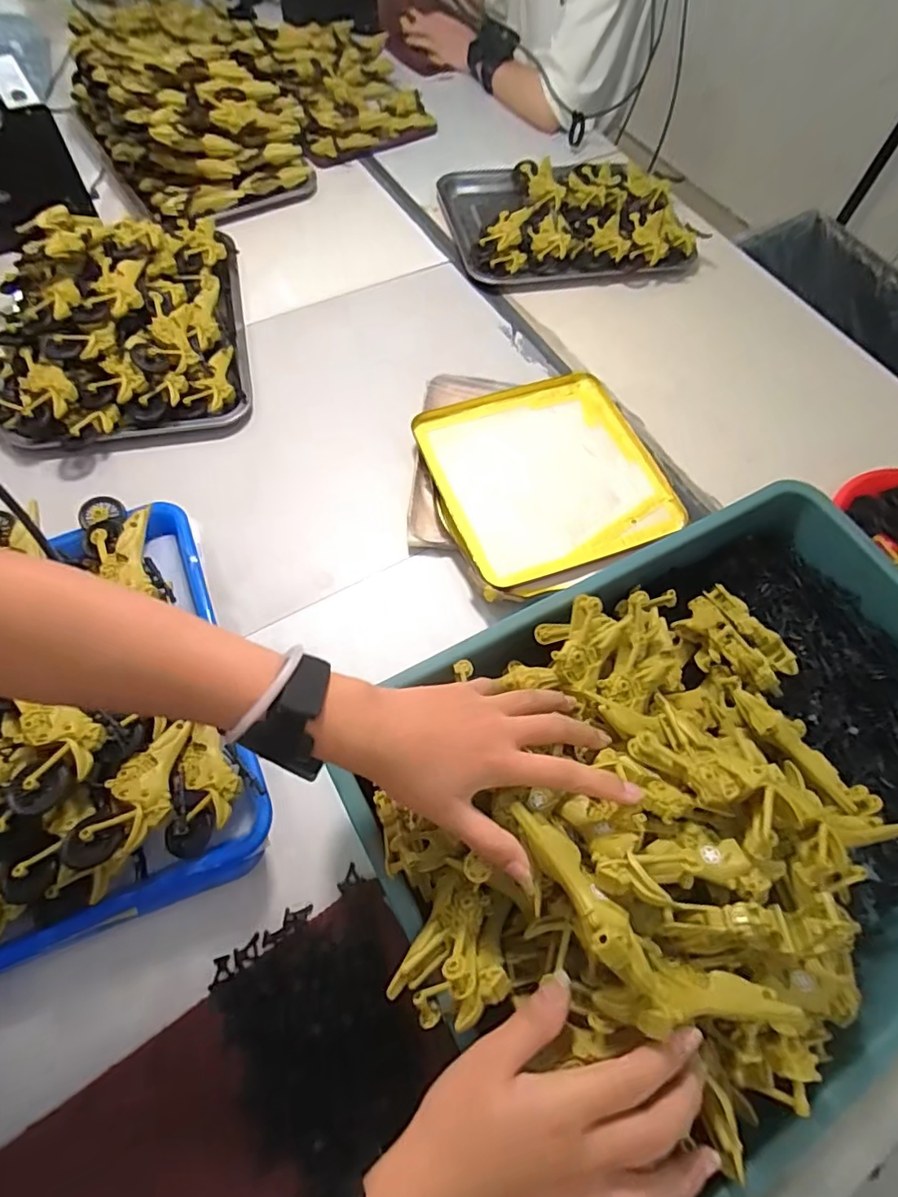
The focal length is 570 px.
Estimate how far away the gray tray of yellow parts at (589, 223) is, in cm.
82.3
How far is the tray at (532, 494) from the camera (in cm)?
62.7
